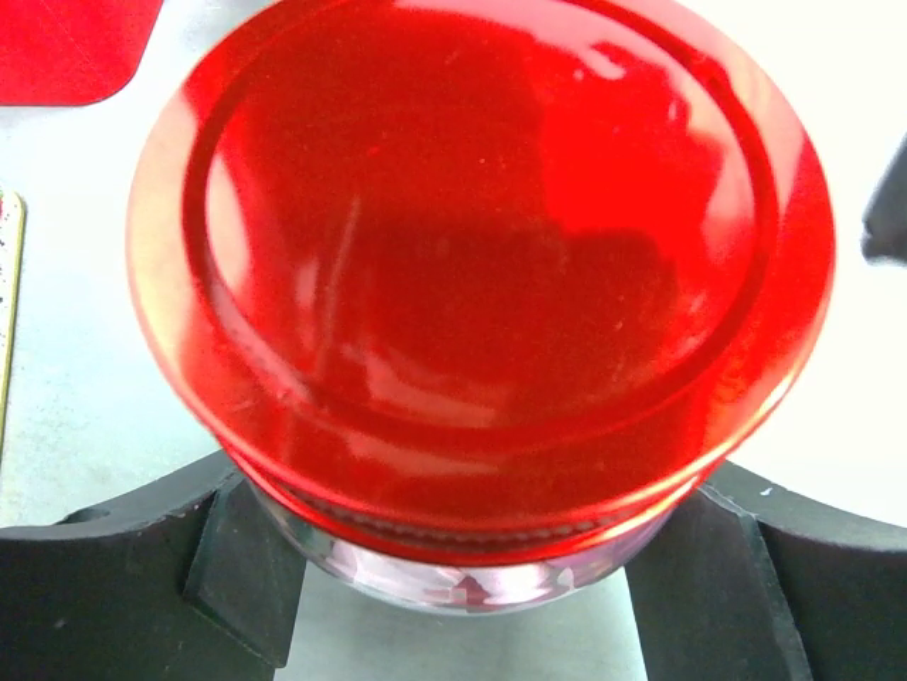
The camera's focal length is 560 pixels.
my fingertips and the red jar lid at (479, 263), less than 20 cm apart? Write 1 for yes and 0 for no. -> 1
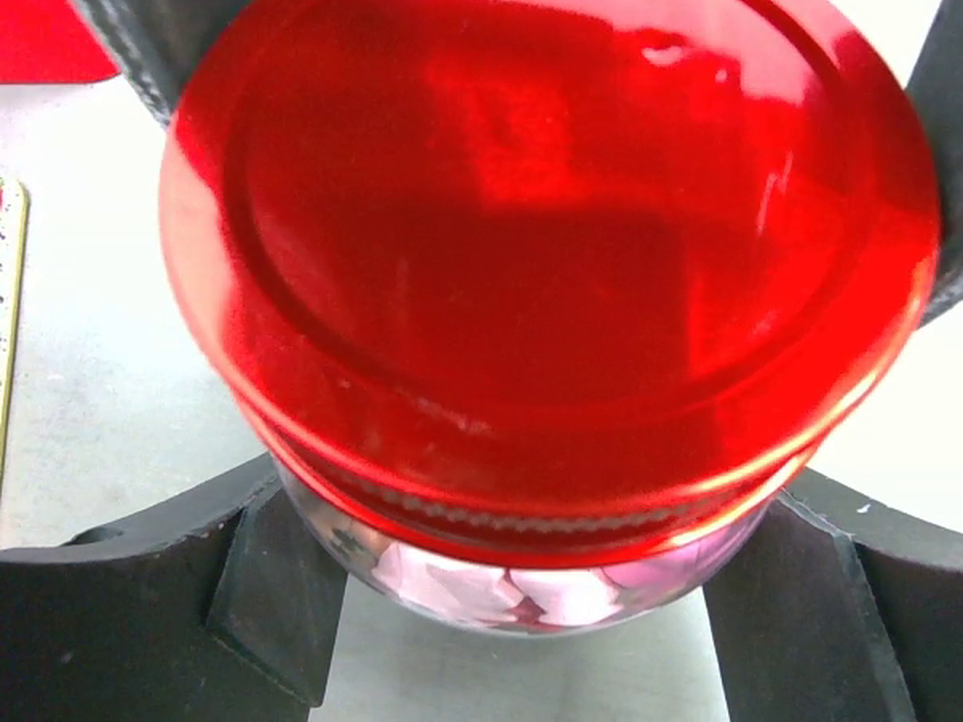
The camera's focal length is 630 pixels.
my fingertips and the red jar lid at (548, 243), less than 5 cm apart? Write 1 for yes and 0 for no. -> 0
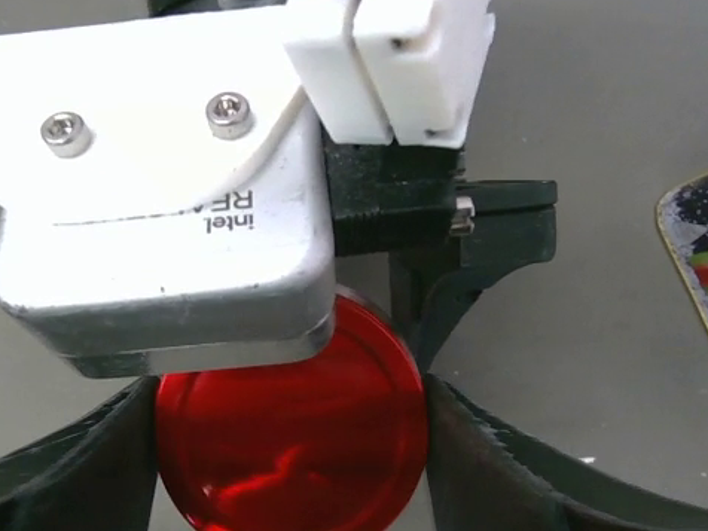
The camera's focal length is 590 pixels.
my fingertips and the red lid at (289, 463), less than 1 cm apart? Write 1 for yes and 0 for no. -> 0
